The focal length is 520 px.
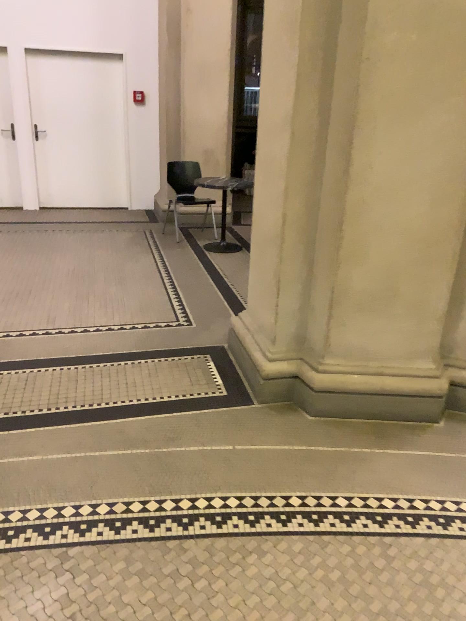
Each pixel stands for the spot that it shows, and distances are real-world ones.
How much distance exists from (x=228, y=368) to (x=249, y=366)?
172mm

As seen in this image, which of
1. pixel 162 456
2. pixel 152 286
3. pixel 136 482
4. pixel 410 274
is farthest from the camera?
pixel 152 286

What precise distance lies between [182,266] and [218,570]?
11.2 ft

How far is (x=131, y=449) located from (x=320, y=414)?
966 mm

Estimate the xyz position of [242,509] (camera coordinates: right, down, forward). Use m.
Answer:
(0.04, 0.79, 1.99)

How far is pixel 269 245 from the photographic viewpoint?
261cm

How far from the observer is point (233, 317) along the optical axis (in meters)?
3.42

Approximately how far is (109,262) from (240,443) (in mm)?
3017

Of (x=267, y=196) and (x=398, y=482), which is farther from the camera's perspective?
(x=267, y=196)

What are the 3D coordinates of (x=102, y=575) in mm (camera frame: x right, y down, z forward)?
(-429, 894, 1704)

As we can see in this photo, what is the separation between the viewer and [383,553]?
72.2 inches

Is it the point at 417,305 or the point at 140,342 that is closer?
the point at 417,305

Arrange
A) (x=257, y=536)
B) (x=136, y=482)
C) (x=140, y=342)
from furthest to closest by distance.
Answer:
(x=140, y=342) → (x=136, y=482) → (x=257, y=536)

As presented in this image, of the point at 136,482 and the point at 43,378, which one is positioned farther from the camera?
the point at 43,378

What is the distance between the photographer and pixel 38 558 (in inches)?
69.3

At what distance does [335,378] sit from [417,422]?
1.60ft

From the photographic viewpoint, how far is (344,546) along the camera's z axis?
1.86 m

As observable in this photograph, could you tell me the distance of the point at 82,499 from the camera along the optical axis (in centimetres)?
200

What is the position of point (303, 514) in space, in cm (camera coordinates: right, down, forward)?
(27, 81, 199)

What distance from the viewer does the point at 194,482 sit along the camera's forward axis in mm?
2117

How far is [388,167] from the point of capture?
2266mm

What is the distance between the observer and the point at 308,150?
7.99ft

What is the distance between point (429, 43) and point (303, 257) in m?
1.06
